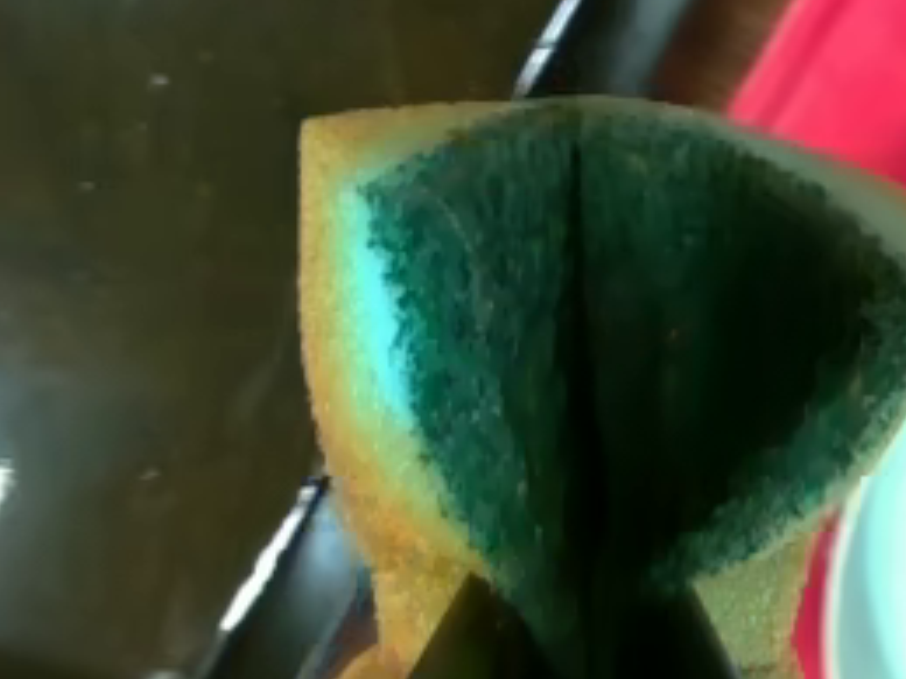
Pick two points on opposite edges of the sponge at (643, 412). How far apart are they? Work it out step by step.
Actual size ≈ 3.7 cm
Edges: (643, 103), (643, 600)
Size in the image = 600 - 103 = 497 px
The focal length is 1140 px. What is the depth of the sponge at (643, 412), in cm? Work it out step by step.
Depth = focal length * actual size / size in the image = 1140 * 3.7 / 497 = 8.5 cm
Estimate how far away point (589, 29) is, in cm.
19.8
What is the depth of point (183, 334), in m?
0.205
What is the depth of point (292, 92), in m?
0.196
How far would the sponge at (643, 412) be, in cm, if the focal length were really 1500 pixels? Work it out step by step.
Depth = focal length * actual size / size in the image = 1500 * 3.7 / 497 = 11.2 cm
